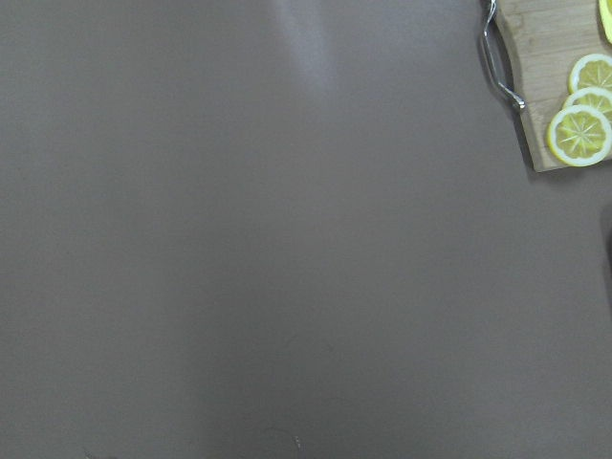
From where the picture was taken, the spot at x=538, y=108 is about 16.4 inches away.
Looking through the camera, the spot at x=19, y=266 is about 15.9 inches away.
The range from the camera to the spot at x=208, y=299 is 15.9 inches.
